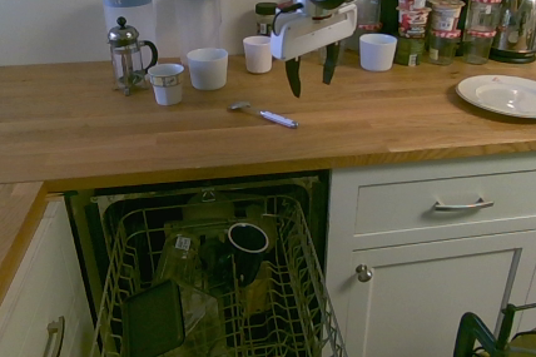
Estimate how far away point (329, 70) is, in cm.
102.7
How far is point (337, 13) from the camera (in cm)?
94.3
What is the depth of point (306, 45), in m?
0.937
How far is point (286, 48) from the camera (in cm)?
90.6
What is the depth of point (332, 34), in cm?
97.1
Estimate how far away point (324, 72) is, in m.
1.041
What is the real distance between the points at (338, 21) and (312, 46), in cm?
7.7
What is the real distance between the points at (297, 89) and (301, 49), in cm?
8.9
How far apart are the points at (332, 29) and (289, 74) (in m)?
0.119
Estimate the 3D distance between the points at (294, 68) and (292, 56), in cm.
3.3
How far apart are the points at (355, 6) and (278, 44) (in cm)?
18.3
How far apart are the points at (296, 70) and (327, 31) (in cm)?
9.5
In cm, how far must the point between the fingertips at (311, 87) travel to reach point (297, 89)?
5.3
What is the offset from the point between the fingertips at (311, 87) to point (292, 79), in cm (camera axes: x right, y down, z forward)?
-4.1, -1.2, -4.8
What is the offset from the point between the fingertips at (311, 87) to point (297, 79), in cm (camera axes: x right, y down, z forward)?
-3.1, -1.2, -5.5
